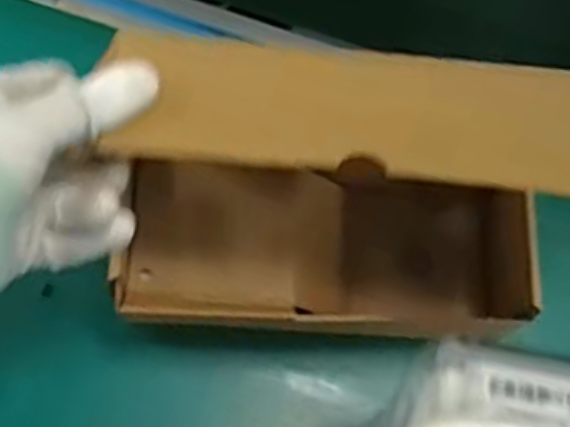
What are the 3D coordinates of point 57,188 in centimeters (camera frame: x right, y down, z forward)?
(-9.9, -1.1, 40.6)

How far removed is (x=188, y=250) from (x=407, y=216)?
145 mm

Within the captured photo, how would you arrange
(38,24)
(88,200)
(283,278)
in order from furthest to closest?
(38,24), (283,278), (88,200)

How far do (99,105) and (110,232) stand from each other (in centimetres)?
5.7

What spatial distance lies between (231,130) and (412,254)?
21.6 centimetres

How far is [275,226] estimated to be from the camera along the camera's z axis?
521 millimetres

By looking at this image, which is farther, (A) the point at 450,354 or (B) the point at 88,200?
(B) the point at 88,200

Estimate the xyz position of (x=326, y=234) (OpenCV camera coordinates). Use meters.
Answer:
(0.024, 0.012, 0.553)

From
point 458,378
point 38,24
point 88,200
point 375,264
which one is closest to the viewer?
point 458,378

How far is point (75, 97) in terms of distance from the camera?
0.37 meters

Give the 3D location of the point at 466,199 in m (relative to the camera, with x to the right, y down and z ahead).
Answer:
(0.110, -0.009, 0.582)

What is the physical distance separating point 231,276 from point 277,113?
140 mm

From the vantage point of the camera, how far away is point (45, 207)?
0.41m

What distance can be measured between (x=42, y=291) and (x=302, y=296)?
0.507ft

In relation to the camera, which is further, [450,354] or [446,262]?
[446,262]

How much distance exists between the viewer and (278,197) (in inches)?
20.62

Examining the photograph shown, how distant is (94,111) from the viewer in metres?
0.37

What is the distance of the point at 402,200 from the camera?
0.58 meters

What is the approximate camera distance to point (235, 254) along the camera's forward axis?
0.51 meters

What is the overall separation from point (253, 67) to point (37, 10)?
0.933 feet

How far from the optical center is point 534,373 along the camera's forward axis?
33.9 cm

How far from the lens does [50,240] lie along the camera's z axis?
41.0 centimetres

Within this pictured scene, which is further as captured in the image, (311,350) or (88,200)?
(311,350)
